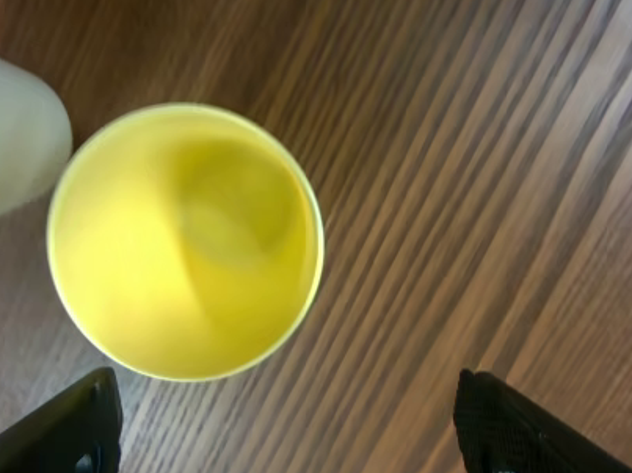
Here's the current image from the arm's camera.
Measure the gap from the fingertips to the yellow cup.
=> about 12.7 cm
